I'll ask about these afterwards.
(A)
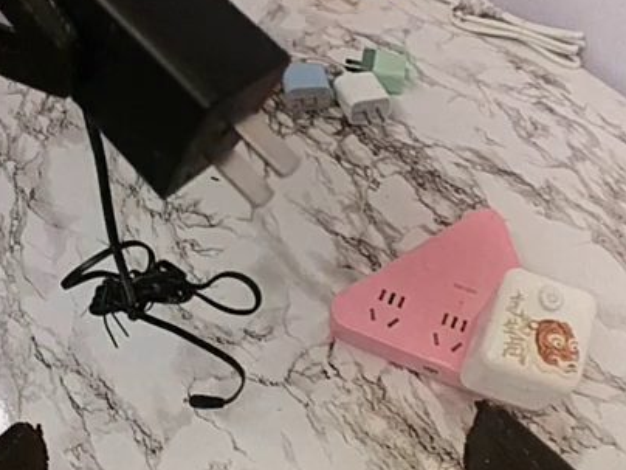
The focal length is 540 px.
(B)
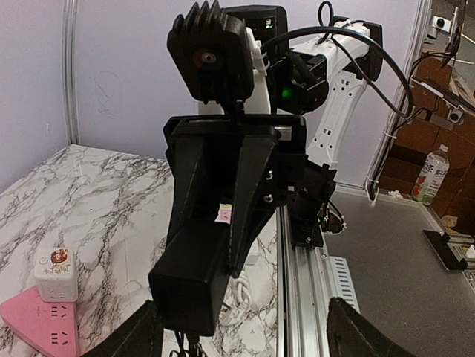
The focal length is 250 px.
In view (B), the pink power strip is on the left.
